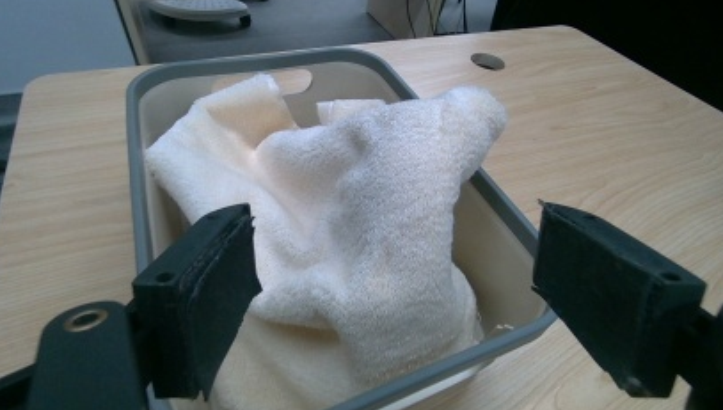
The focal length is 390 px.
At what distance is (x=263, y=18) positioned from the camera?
6.169ft

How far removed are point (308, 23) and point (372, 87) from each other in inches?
70.04

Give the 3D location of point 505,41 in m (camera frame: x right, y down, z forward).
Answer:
(0.224, -0.255, 0.600)

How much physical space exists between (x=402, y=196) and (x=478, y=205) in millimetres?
98

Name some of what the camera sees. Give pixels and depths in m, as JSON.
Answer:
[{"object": "grey plastic bin", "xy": [139, 151], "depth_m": 0.217}, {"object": "cream terry towel", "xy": [361, 222], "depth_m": 0.169}]

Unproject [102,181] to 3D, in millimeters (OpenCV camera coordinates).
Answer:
(-213, -19, 310)

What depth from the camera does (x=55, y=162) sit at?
319 mm

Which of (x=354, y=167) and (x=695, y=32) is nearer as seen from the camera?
(x=354, y=167)

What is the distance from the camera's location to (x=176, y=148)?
234 millimetres

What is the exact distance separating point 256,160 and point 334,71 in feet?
0.340

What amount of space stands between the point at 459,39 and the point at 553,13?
0.665 m

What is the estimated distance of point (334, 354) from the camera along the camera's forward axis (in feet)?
0.567

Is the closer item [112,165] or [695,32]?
[112,165]

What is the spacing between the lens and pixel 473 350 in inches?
6.22

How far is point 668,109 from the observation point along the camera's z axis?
1.686 feet

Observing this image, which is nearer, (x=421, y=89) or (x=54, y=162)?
(x=54, y=162)

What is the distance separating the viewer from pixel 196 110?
28.4cm

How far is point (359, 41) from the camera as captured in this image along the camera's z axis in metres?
1.833
